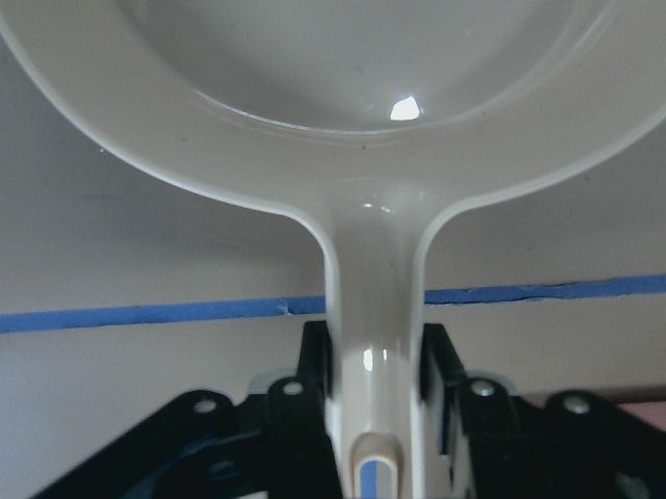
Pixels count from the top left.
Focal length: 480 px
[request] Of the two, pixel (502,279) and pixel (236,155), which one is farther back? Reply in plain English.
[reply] Of the pair pixel (502,279) and pixel (236,155), the one farther out is pixel (502,279).
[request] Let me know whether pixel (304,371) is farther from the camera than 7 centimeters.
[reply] Yes.
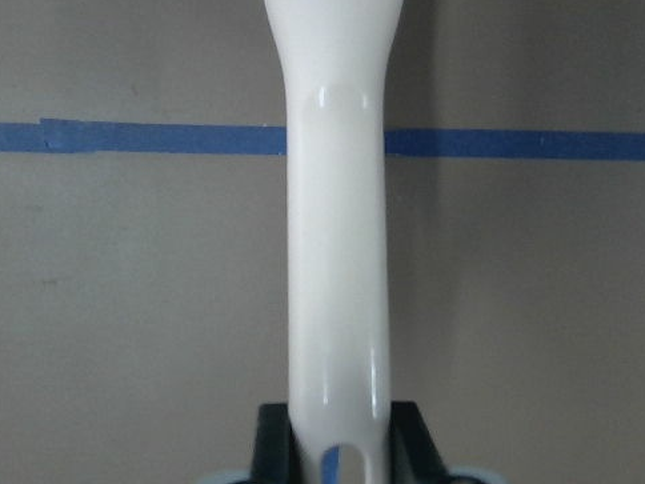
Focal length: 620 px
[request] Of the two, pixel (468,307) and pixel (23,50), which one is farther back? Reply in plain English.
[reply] Of the pair pixel (468,307) and pixel (23,50), the one farther out is pixel (468,307).
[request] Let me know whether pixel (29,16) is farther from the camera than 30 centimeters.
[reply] No.
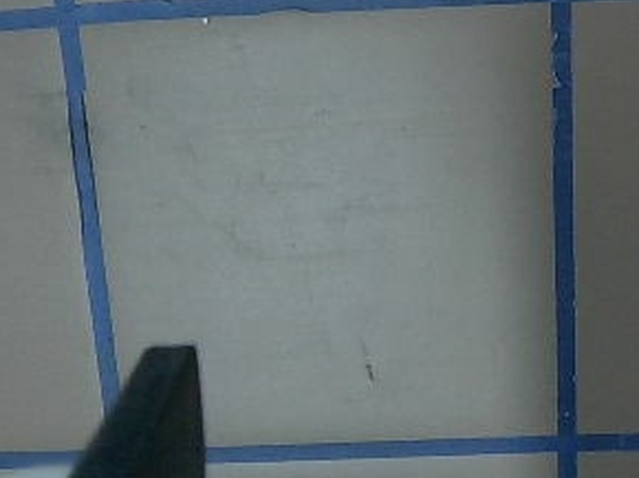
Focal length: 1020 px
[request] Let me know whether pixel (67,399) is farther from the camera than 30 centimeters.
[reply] Yes.
